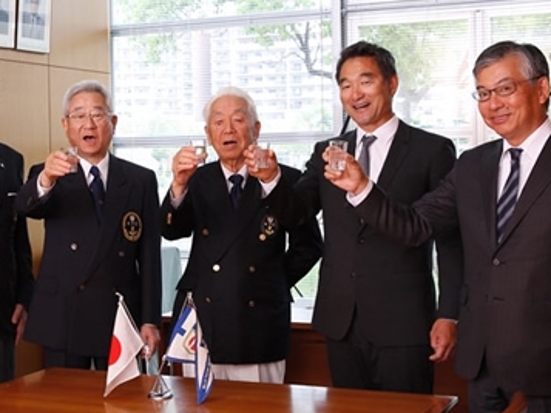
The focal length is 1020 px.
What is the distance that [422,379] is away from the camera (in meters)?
3.63

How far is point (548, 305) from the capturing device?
312cm

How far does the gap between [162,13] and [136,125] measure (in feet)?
3.08

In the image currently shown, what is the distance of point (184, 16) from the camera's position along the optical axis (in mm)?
8174

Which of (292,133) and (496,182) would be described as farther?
(292,133)

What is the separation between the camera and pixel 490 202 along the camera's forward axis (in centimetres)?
326

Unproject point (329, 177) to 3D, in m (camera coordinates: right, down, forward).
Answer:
(0.18, -0.09, 3.36)

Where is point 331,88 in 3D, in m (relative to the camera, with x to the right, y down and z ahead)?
(0.42, -0.89, 7.80)

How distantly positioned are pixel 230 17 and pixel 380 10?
122 centimetres

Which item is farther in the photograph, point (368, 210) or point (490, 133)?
point (490, 133)

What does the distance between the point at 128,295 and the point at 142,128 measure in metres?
4.59

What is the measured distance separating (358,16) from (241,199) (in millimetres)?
3946

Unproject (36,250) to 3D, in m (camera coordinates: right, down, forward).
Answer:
(-1.68, 0.31, 7.07)

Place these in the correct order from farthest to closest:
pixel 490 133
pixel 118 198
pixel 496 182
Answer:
pixel 490 133 → pixel 118 198 → pixel 496 182

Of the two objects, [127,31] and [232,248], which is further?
[127,31]

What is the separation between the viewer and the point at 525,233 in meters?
3.15

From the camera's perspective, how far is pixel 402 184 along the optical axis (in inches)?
145

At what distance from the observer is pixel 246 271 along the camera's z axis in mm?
3935

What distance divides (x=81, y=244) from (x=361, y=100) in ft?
3.86

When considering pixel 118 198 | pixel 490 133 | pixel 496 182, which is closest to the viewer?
pixel 496 182

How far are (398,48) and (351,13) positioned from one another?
450 millimetres

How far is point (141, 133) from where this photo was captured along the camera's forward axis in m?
8.38

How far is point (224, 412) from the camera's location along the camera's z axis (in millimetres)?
2818
